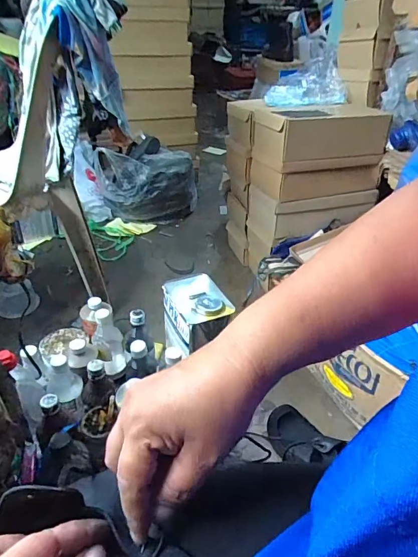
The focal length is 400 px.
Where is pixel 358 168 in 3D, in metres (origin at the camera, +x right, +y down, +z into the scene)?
(0.403, -0.298, 1.080)

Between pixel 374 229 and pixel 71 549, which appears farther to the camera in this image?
pixel 374 229

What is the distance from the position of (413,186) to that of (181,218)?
1.356 meters

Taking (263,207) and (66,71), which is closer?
(66,71)

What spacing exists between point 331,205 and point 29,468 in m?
0.929

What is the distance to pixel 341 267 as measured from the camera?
0.906 feet

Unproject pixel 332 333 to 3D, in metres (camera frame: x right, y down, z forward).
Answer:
(0.083, 0.037, 0.270)

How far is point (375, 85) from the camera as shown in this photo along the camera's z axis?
110.3 cm

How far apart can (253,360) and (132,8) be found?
1.707 meters

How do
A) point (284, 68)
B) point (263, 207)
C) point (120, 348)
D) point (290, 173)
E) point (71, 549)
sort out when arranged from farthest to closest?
1. point (284, 68)
2. point (263, 207)
3. point (290, 173)
4. point (120, 348)
5. point (71, 549)

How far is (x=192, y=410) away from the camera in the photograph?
24.1 centimetres

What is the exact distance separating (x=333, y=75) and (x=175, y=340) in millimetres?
932

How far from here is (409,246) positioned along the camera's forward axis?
0.276m

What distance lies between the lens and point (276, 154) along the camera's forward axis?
99.4 cm

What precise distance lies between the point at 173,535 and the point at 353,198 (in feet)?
3.354

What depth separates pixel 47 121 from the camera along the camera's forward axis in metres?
0.844

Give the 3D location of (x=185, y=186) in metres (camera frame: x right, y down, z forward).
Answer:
(-0.097, -0.376, 1.637)

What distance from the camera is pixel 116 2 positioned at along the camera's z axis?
2.568 feet

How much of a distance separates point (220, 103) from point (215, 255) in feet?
5.538

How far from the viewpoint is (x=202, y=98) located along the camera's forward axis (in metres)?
2.715

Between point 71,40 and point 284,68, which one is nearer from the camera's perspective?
point 71,40

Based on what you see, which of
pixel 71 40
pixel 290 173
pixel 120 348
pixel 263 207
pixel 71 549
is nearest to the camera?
pixel 71 549

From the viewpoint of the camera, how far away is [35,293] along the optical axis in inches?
45.54
